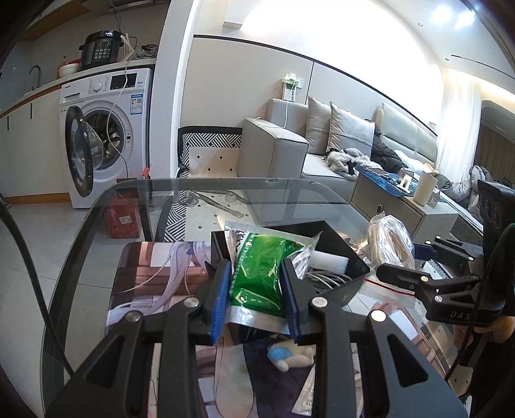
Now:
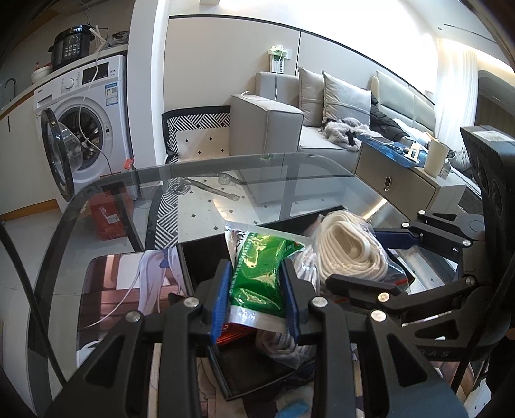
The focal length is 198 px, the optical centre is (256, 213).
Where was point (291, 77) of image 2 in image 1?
[301, 106]
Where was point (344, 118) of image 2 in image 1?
[346, 148]
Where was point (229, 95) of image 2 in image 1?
[242, 118]
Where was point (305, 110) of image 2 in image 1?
[311, 138]
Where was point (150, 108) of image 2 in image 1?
[170, 123]
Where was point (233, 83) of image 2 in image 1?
[247, 107]
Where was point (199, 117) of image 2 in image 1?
[212, 136]
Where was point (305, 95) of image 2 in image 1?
[313, 124]
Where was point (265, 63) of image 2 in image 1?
[278, 90]
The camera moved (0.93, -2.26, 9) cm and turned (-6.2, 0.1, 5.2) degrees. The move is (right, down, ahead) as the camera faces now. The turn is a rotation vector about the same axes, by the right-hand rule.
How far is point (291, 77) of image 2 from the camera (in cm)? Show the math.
Same point in image 1: (301, 106)
Lens distortion: too large to triangulate
Estimated depth ≈ 121.9 cm
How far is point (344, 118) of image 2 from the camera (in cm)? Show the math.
Same point in image 1: (346, 148)
Lens distortion: too large to triangulate
Estimated depth ≈ 114.2 cm
